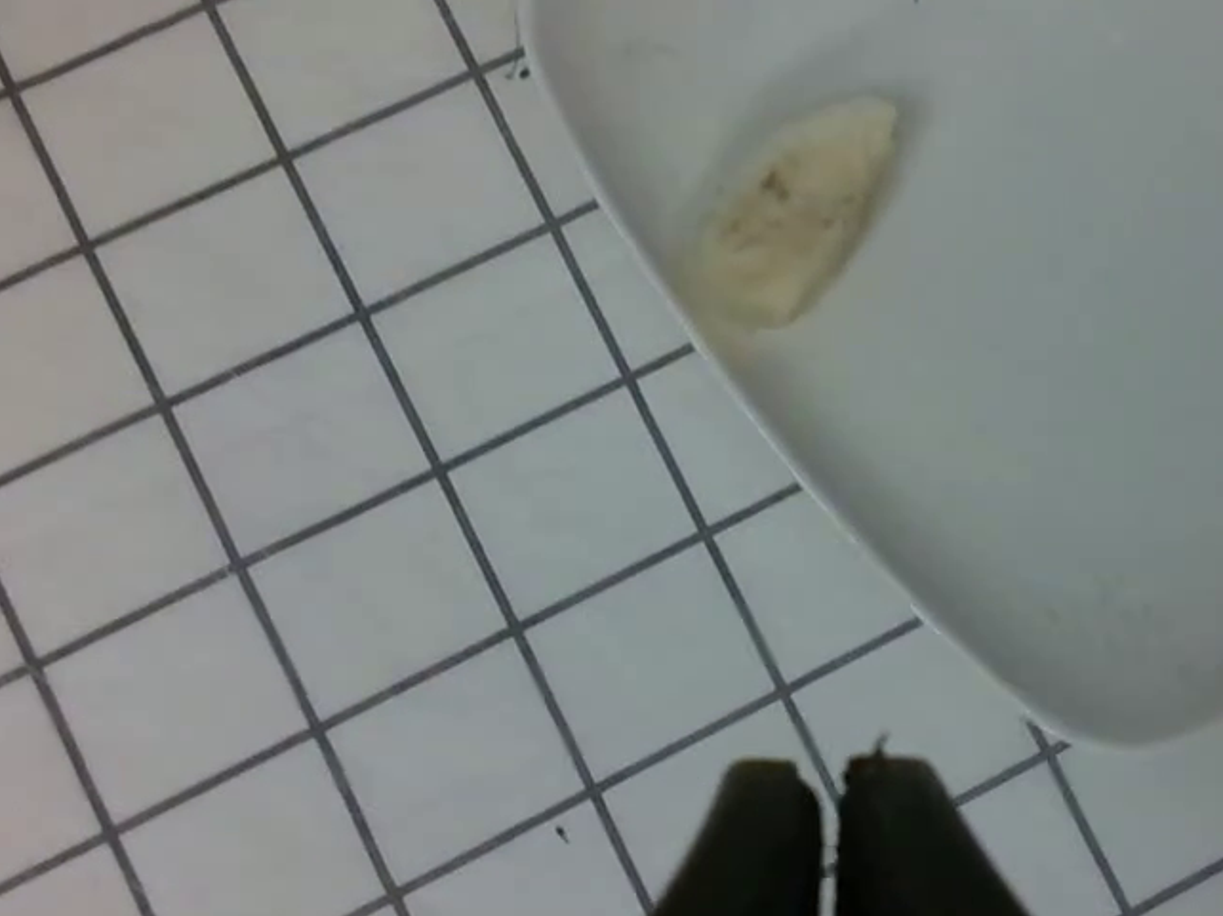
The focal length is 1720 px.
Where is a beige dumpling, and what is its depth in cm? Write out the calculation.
Pixel: (783, 233)
Opposite edges: (728, 317), (870, 95)
Apparent size = sqrt((870 - 728)^2 + (317 - 95)^2) = 264 px
Real size: about 5.7 cm
Depth = focal length * real size / apparent size = 1720 * 5.7 / 264 = 37.1 cm
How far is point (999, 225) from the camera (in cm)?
40.0
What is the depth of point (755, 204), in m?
0.377
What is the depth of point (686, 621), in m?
0.388
